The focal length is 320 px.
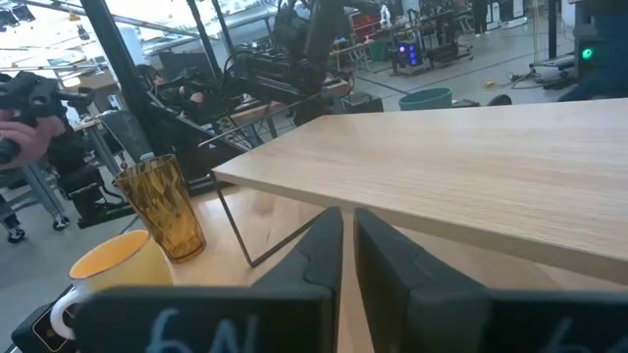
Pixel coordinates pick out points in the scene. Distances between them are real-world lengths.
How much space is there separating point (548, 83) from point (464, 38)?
176.9 centimetres

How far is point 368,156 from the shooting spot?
28.5cm

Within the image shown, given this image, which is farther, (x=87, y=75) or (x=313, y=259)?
(x=87, y=75)

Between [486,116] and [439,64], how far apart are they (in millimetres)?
4372

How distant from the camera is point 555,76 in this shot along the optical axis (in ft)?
9.316

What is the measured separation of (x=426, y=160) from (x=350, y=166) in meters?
0.063

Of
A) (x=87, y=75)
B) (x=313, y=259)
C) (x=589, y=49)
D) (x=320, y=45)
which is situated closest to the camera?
(x=313, y=259)

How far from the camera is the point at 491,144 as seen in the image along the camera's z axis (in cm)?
23.7

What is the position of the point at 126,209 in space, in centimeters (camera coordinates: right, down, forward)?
(-40.5, 7.6, 66.9)

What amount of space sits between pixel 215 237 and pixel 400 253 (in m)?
0.480

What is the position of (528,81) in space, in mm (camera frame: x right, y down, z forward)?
(2054, -884, 2988)

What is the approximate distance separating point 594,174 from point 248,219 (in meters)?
0.460

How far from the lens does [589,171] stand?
17.1 cm

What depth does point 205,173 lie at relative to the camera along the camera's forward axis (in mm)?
720

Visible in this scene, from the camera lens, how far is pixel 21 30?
2.558 m

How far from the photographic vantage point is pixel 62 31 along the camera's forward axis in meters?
2.817

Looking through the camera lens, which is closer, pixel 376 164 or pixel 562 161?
pixel 562 161

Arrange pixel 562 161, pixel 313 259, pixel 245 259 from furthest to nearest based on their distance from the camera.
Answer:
1. pixel 245 259
2. pixel 562 161
3. pixel 313 259

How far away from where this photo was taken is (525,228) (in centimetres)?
14.2

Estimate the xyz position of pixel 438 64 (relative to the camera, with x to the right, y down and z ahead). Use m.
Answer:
(1.643, -1.460, 4.161)

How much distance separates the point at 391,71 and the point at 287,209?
4.120 meters

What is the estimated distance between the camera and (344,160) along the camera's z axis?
11.48 inches
